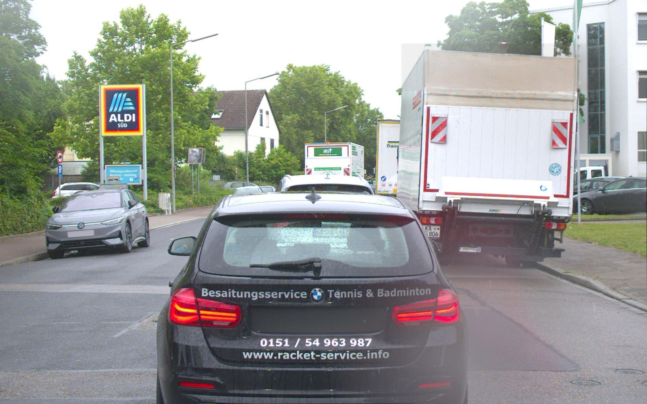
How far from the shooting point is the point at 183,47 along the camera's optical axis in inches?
2657

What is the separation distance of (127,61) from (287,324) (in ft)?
200

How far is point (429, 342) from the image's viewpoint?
582 centimetres

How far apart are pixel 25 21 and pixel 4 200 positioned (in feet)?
29.3

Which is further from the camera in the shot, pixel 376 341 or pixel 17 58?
pixel 17 58

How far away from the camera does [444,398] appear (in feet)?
19.2

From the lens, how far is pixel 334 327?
5897 mm

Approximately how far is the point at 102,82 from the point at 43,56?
28523mm

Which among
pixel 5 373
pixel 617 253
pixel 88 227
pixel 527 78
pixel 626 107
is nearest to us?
pixel 5 373

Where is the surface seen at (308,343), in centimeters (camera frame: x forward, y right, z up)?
(590, -7, -74)

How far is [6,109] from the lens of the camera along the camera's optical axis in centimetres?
3227

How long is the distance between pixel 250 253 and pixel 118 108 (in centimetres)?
5073

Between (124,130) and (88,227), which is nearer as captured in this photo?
(88,227)

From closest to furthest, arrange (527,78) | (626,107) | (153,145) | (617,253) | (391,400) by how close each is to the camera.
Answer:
(391,400)
(527,78)
(617,253)
(153,145)
(626,107)

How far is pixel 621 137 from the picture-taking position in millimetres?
75010

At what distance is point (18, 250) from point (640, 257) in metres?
14.2

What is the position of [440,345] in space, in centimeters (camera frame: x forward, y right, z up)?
(582, 60, -74)

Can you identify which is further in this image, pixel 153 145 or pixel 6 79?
pixel 153 145

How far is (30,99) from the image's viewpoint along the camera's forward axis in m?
32.2

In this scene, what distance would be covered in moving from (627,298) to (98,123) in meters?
54.6

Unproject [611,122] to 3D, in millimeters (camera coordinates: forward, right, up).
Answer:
(75631, 19001, 4893)

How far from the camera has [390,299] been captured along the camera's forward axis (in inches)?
229

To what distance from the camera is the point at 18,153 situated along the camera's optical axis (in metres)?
34.3
